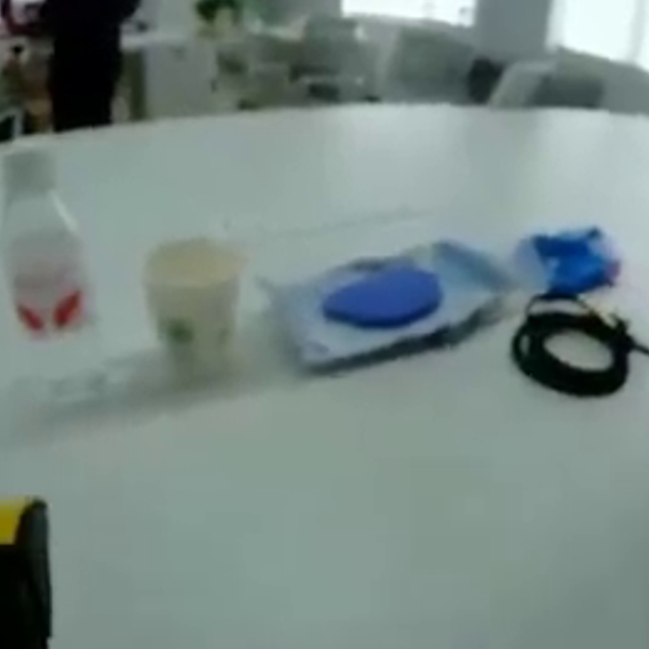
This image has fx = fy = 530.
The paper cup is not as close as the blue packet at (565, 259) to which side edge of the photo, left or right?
Right.
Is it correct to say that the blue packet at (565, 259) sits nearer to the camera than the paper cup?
No.
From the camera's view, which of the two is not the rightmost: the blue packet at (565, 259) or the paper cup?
The paper cup.
